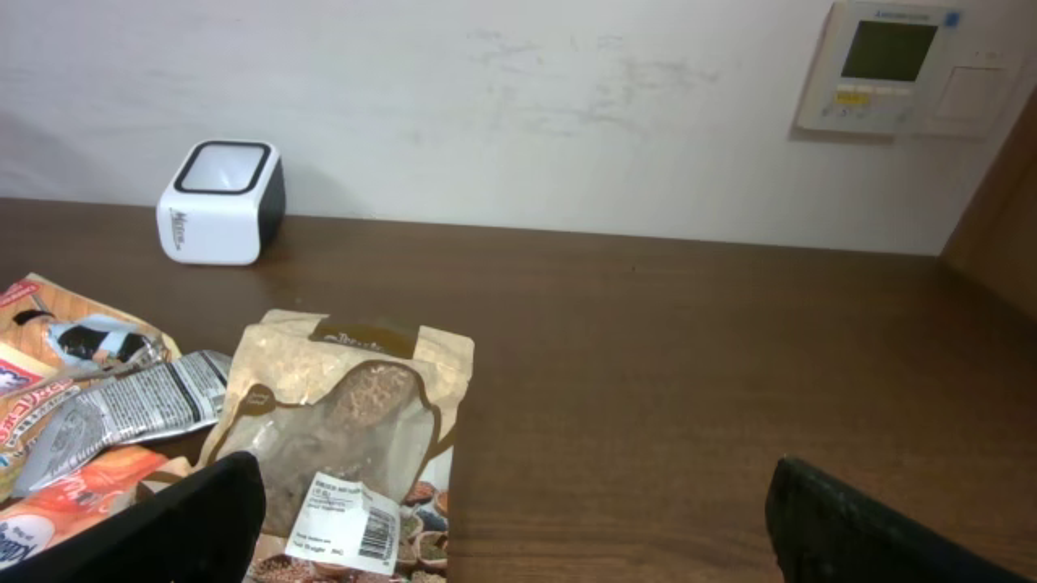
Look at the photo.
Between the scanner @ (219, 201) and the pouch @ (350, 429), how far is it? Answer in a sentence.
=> Going straight from the pouch to the scanner covers 11.9 in.
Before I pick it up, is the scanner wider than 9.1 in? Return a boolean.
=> false
